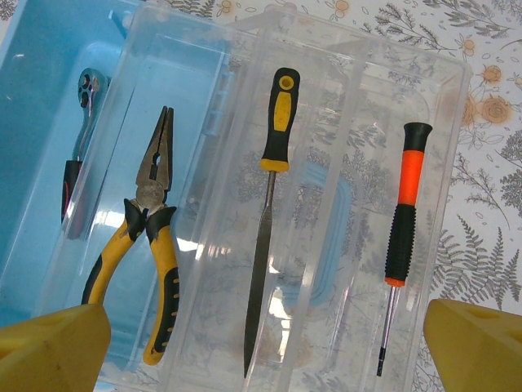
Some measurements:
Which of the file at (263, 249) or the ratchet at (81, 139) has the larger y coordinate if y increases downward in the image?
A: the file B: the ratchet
A: the file

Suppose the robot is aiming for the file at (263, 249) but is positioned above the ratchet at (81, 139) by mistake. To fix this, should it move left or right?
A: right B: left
A: right

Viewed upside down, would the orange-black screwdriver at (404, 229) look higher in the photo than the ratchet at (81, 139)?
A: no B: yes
B: yes

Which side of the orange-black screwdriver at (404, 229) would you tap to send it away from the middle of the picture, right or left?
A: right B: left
B: left

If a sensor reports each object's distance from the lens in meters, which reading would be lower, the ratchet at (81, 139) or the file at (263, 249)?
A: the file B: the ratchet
A: the file

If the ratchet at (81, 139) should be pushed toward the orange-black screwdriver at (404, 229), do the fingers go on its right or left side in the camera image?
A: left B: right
A: left

